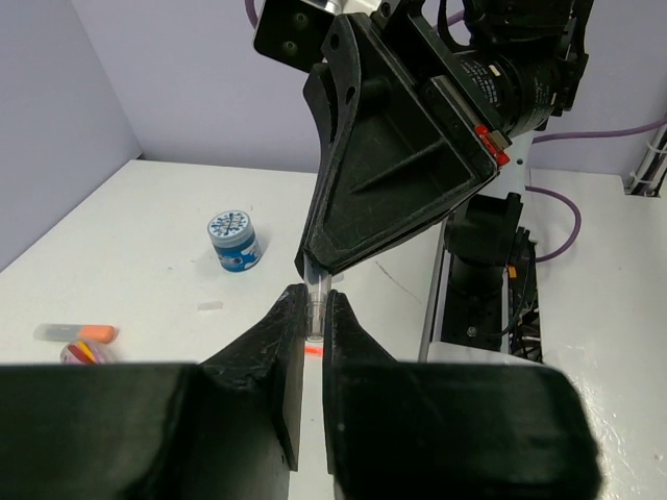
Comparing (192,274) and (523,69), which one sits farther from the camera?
(192,274)

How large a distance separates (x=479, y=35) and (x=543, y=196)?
521mm

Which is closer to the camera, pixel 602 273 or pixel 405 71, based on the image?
pixel 405 71

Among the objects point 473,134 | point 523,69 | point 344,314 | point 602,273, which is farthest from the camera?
point 602,273

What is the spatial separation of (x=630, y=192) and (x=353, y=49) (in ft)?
2.21

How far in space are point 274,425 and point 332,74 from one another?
6.92 inches

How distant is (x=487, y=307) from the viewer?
518 mm

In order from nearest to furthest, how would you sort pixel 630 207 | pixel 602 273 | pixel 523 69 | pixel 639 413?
1. pixel 523 69
2. pixel 639 413
3. pixel 602 273
4. pixel 630 207

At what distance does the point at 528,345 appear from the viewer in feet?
1.61

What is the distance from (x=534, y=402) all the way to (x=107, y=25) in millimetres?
945

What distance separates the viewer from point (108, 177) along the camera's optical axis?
2.856 ft

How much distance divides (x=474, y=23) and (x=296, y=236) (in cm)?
47.3

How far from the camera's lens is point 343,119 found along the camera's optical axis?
0.18 m

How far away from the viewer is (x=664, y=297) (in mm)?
515

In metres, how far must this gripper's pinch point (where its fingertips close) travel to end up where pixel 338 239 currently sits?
0.02

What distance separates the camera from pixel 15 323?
593 millimetres

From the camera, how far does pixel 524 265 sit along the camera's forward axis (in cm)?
57.6

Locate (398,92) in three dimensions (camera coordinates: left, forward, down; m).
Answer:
(-0.029, 0.183, -0.073)

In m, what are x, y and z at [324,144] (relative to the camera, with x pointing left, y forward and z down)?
(0.004, 0.203, -0.054)

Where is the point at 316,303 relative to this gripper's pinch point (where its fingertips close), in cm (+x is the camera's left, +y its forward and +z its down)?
(0.0, -0.5, 0.1)

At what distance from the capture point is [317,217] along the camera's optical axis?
0.15 metres

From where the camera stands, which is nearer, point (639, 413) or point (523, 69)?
point (523, 69)

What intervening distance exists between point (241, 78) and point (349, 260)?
707mm

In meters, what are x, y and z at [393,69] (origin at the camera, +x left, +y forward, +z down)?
(-0.027, 0.183, -0.083)

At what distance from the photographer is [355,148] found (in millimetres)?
175

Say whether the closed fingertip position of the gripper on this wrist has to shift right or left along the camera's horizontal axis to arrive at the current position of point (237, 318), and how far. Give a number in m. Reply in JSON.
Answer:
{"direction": "left", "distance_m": 0.126}

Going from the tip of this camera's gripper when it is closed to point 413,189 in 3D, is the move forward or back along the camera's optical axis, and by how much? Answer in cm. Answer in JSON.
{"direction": "forward", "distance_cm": 2.6}
